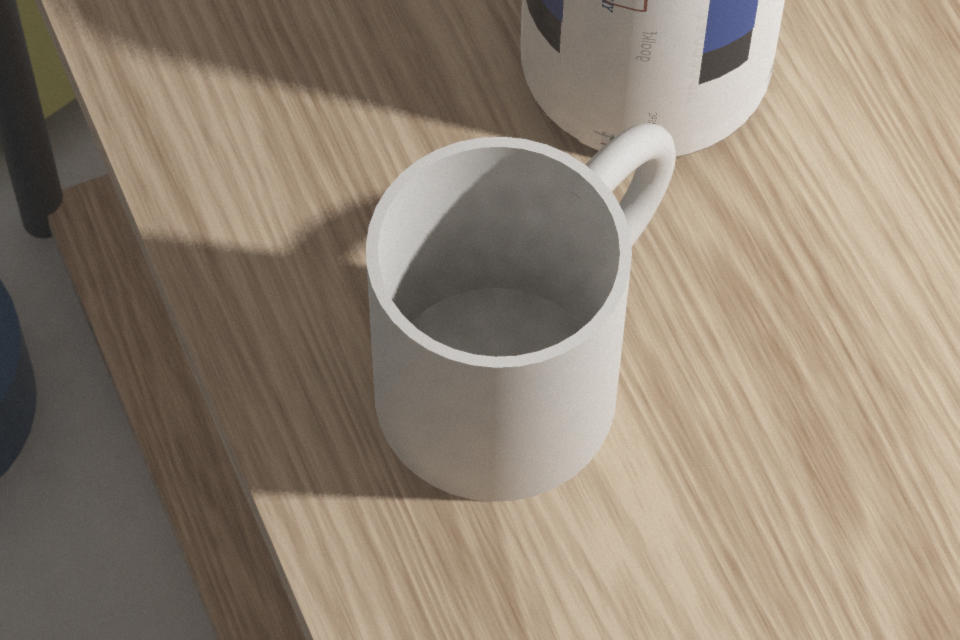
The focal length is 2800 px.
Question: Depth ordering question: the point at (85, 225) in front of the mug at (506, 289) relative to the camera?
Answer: No

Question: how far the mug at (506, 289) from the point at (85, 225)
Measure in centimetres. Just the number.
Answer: 41.4

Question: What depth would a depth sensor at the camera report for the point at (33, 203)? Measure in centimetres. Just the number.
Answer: 115.1

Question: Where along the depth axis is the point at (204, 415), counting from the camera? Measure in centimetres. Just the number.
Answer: 111.8

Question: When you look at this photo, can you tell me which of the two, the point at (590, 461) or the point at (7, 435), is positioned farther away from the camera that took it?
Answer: point at (7, 435)

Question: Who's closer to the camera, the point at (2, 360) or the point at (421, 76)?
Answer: point at (421, 76)

